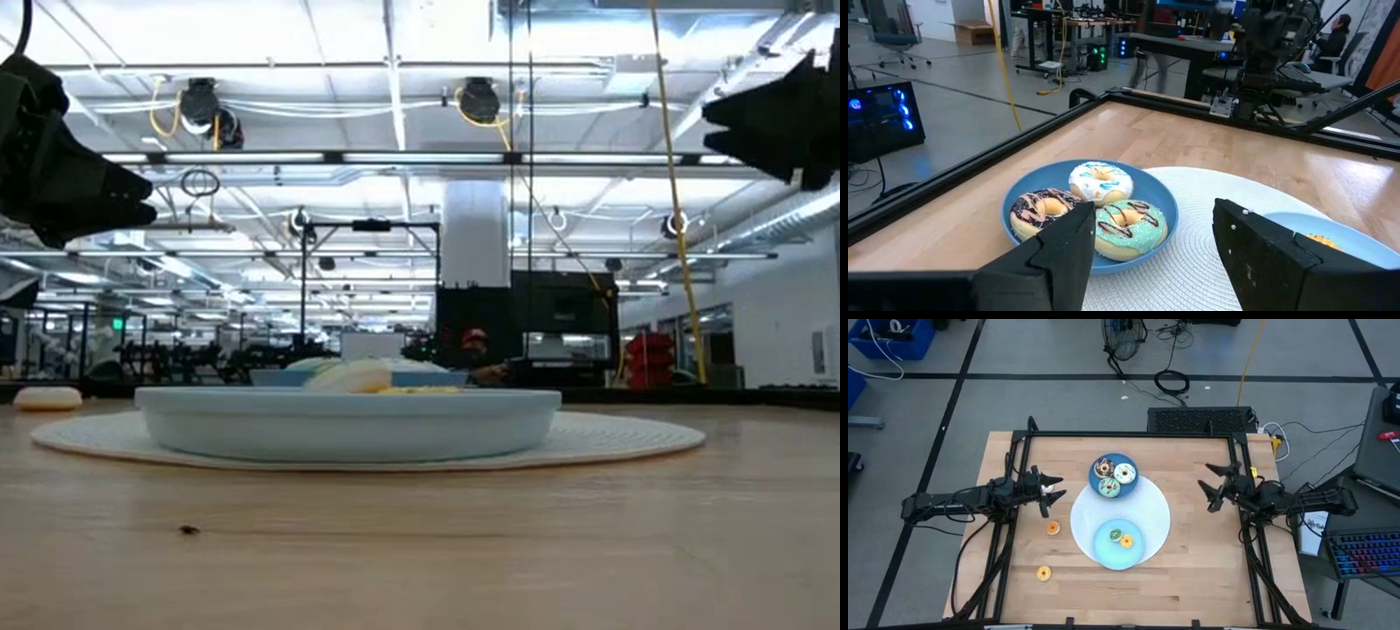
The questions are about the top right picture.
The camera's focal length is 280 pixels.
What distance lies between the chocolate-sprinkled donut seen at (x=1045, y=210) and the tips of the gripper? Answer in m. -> About 0.221 metres
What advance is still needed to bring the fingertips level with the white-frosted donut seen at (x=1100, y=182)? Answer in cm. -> About 22.0 centimetres
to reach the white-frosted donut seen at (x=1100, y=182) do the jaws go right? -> No
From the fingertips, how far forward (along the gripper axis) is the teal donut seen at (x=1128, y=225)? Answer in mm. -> About 153 millimetres
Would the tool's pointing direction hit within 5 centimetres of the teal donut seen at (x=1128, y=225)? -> No
